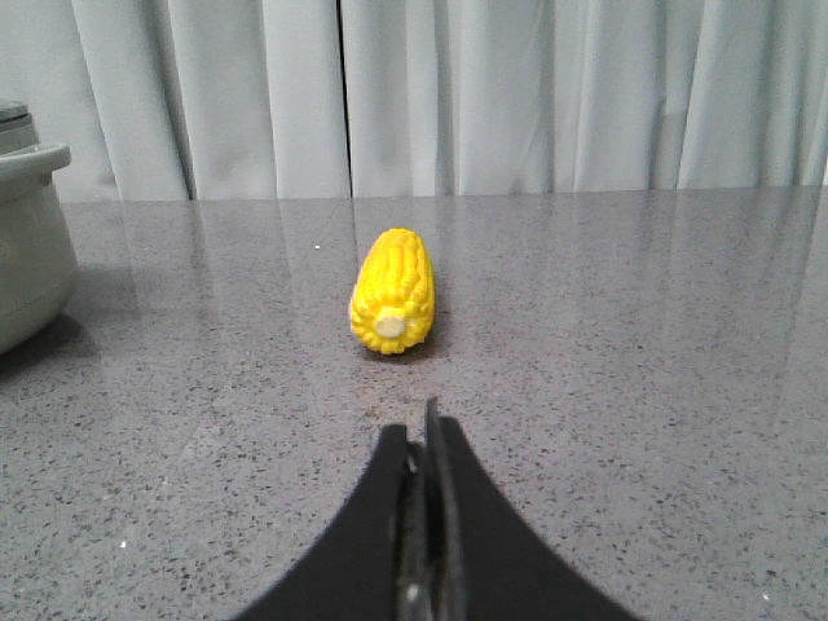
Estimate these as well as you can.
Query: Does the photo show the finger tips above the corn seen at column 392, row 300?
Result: No.
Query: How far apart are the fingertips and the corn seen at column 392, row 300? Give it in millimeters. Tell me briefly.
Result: Close to 244 millimeters.
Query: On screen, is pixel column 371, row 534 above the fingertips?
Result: No.
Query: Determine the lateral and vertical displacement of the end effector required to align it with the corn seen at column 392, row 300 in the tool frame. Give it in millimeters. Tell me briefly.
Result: Go 14 millimeters to the left and 58 millimeters down.
